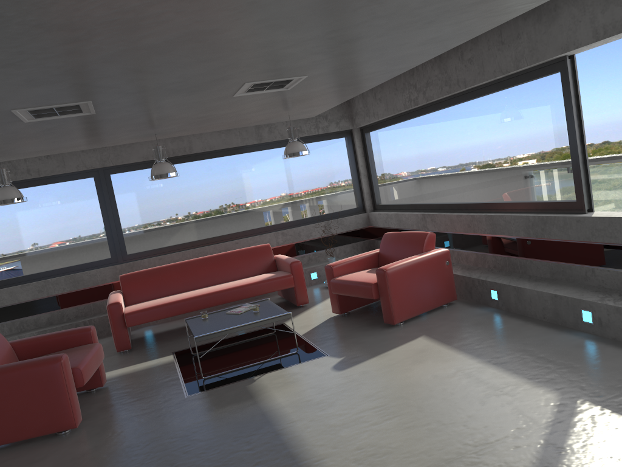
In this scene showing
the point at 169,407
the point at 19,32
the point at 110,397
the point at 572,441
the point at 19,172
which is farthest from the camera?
the point at 19,172

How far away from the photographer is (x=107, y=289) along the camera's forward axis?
323 inches

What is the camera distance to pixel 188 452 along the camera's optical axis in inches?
152

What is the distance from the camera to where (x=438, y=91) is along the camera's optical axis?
681 cm

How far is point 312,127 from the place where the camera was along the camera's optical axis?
9152 mm

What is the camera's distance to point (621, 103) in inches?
725

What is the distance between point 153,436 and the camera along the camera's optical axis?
4.21m

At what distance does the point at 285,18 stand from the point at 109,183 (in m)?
6.09

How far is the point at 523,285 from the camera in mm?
5522

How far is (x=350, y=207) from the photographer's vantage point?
31.5 feet

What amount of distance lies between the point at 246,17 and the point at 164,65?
93cm

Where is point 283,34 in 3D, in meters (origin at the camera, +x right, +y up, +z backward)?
(-0.17, 1.20, -3.25)

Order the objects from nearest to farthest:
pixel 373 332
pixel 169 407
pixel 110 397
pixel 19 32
pixel 19 32
pixel 169 407
pixel 110 397
pixel 373 332

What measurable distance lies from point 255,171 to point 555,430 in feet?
21.7

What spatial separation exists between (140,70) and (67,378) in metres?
2.66

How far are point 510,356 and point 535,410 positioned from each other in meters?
1.00

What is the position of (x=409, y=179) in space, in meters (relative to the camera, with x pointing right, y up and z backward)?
(1.52, 0.84, -8.32)

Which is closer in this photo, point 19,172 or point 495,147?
point 495,147

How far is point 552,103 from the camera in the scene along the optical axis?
5.35 m

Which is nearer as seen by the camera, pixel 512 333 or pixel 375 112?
pixel 512 333

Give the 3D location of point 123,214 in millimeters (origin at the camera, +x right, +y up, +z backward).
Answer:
(-2923, 288, -8375)

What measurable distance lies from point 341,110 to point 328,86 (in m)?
3.91

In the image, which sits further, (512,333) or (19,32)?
(512,333)
